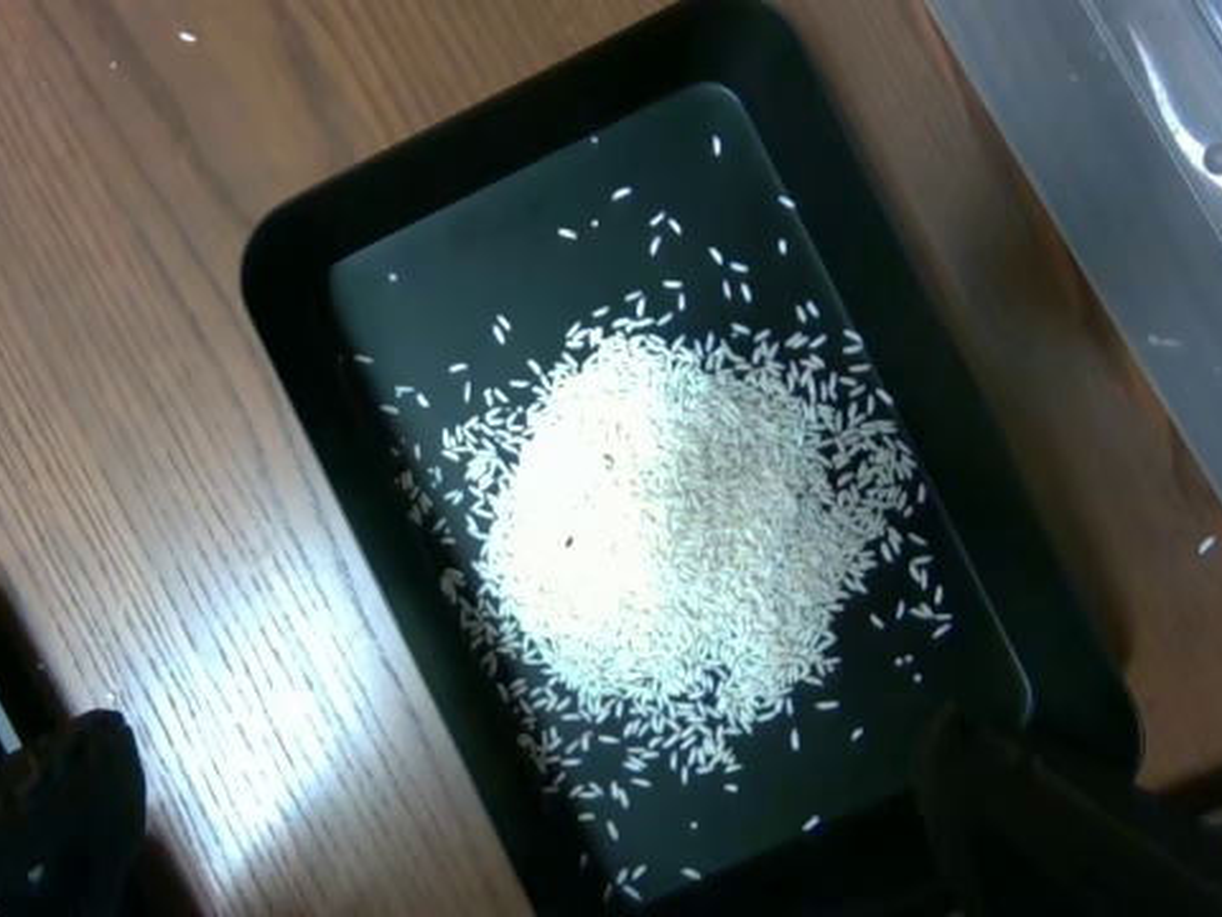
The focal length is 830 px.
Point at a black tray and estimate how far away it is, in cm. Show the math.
Pixel: (411, 250)
Endpoints: (412, 646), (965, 374)
Size in pixels = √((965 − 412)² + (646 − 374)²) = 616 px
True size ≈ 19.7 cm
Depth = focal length × true size / size in pixels = 830 × 19.7 / 616 = 26.5 cm
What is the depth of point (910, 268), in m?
0.254
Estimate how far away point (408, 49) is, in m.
0.289
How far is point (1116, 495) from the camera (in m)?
0.276
